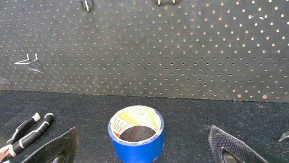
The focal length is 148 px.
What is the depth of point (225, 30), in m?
0.285
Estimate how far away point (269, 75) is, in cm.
30.6
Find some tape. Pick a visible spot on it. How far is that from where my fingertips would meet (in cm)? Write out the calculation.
Where the fingertips would meet: at (144, 128), depth ≈ 9.9 cm
Tape: at (135, 145), depth ≈ 20.6 cm
Forward = object depth - fingertip depth = 20.6 - 9.9 = 10.7 cm
Right of the fingertips ≈ -1.1 cm
Down from the fingertips ≈ 5.6 cm
Straight-line distance = sqrt(forward^2 + right^2 + down^2) = sqrt(10.7^2 + (-1.1)^2 + 5.6^2) = 12.1 cm
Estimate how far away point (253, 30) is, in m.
0.276
